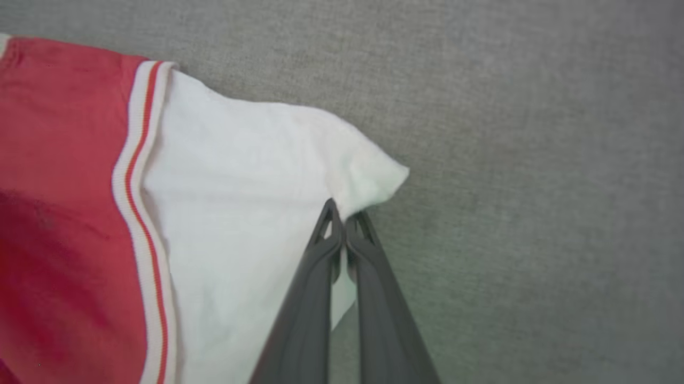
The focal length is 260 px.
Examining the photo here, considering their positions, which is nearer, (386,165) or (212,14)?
(386,165)

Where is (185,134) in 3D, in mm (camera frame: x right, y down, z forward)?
(-71, -25, 118)

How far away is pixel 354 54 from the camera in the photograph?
0.118 metres

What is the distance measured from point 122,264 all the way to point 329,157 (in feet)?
0.358

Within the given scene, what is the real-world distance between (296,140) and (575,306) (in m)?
0.140

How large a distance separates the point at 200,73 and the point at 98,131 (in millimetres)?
58

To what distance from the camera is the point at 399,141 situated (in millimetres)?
114

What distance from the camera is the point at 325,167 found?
0.110m

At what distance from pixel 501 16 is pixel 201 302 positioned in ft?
0.619

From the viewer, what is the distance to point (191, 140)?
117 millimetres

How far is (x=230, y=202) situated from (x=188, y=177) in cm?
2.3

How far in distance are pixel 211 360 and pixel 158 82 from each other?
129mm

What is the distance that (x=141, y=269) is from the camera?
11.6 centimetres

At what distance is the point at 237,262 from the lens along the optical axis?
0.114 m

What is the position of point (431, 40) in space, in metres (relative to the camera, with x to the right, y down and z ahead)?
(0.041, -0.068, 0.117)

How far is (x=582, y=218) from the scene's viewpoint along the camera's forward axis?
0.108m

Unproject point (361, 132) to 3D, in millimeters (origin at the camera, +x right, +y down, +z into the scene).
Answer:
(9, -25, 115)

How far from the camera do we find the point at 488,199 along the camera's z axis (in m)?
0.111

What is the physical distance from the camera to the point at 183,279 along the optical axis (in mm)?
116
